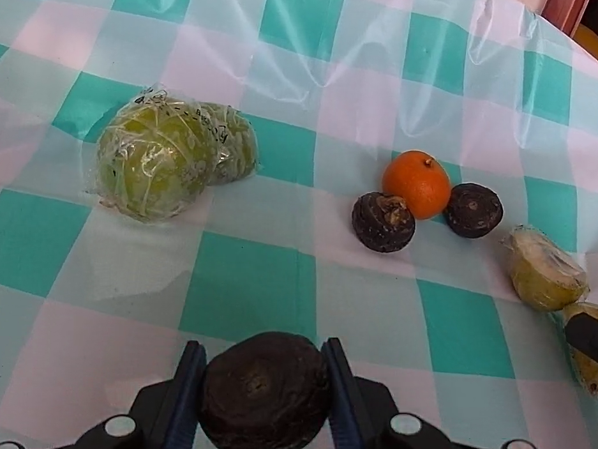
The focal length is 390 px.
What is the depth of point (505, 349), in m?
0.181
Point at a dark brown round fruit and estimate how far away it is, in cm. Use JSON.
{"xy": [381, 220], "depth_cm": 19.8}
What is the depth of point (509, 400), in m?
0.159
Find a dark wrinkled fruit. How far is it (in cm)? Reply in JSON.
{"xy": [265, 404], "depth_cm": 9.5}
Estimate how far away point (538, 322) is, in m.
0.202
